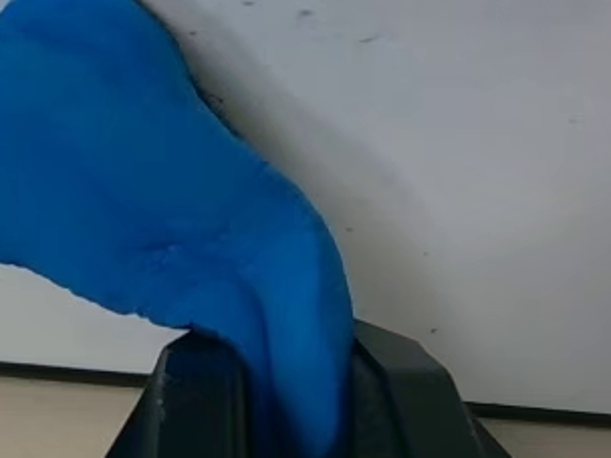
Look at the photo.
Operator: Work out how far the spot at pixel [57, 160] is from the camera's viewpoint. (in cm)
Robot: 9.2 cm.
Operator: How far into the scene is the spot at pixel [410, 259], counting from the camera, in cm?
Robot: 13.0 cm.
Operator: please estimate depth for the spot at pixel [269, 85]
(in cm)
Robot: 10.8 cm.
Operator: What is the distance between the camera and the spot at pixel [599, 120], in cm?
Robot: 11.3 cm.
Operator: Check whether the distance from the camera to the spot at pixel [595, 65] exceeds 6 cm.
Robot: Yes.
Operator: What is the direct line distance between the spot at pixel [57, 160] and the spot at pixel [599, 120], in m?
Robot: 0.072 m.
